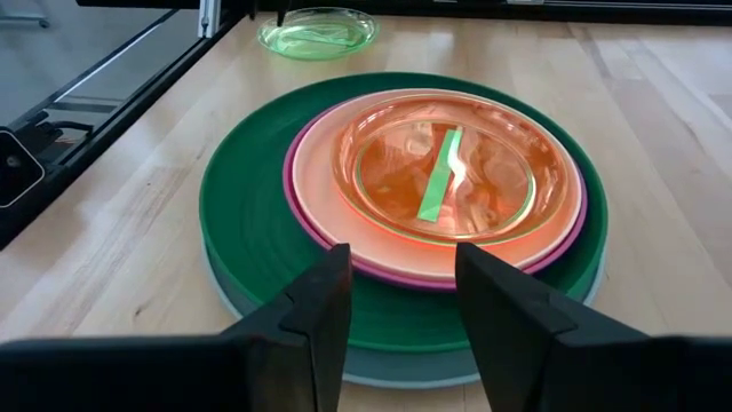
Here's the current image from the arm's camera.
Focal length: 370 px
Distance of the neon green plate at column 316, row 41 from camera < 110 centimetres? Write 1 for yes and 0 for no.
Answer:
1
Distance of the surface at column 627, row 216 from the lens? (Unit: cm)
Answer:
That's 26.0 centimetres.
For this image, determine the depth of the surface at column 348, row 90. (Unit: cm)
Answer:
The camera is 31.8 centimetres from the surface at column 348, row 90.
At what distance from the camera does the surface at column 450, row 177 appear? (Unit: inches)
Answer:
That's 10.0 inches.
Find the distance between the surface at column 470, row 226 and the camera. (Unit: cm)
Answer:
It's roughly 22.2 centimetres from the lens.
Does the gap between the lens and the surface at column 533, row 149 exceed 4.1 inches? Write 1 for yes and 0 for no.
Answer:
1
